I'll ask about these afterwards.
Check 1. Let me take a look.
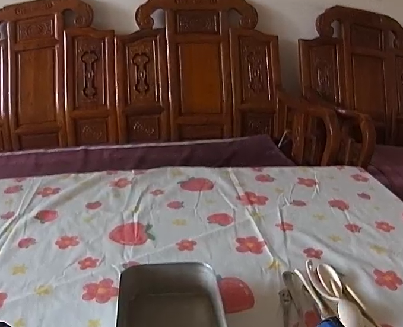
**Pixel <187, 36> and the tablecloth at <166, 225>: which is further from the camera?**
pixel <187, 36>

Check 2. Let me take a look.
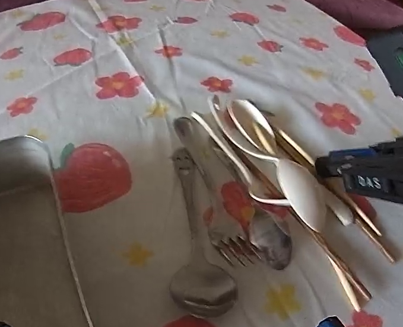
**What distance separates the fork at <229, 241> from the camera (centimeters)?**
26

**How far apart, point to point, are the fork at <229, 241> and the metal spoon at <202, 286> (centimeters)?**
4

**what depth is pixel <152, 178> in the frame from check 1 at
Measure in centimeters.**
87

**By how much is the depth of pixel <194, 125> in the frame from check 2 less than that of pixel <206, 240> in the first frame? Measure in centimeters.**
27

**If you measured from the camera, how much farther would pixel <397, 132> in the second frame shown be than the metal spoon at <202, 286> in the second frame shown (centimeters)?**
15

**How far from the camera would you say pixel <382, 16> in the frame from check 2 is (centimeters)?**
99

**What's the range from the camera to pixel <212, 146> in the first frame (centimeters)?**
143

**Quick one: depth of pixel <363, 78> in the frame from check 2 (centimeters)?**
46

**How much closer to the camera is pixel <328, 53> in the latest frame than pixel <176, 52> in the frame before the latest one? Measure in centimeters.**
100

